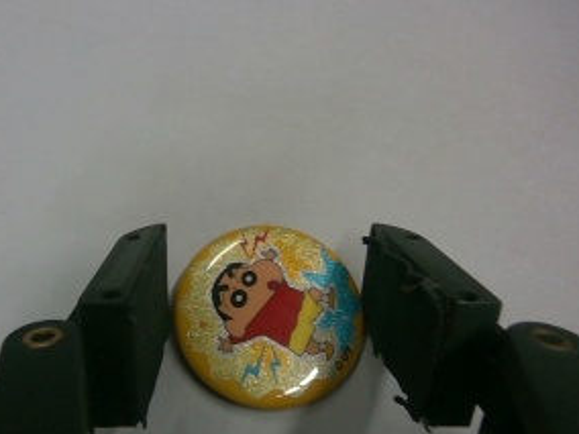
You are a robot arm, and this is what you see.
Let me know the depth of the round yellow badge. approx. 9.9 cm
Would a ruler show the round yellow badge as wider than 2 cm? (Y/N) Y
